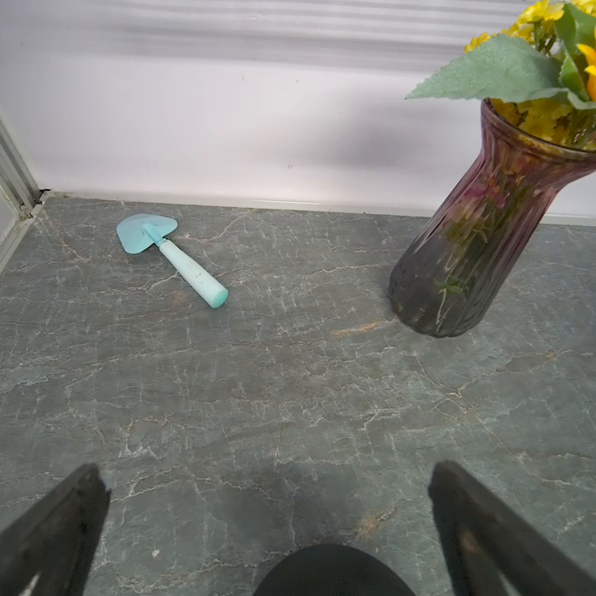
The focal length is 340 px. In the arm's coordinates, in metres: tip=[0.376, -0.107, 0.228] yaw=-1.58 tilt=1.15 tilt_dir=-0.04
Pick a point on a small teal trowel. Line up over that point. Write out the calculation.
Small teal trowel: at (173, 259)
Going straight down, the gripper lands at: (248, 548)
Error right in the picture ≈ -0.093 m
Error up in the picture ≈ 0.260 m
Picture right, in the arm's axes = (cos(yaw), sin(yaw)) = (cos(-1.58), sin(-1.58)) = (-0.009, -1.000)
Picture up, in the arm's axes = (-sin(yaw), cos(yaw)) = (1.000, -0.009)
Move = error right × picture right + error up × picture up = -0.093 × (-0.009, -1.000) + 0.260 × (1.000, -0.009) = (0.261, 0.091) m
Goal = tip + move = (0.376, -0.107) + (0.261, 0.091) = (0.637, -0.016) m
Distance to move = √(0.261² + 0.091²) = 0.276 m
Lined up before the move (within 0.02 m)? 0.276 ≥ 0.02, so no
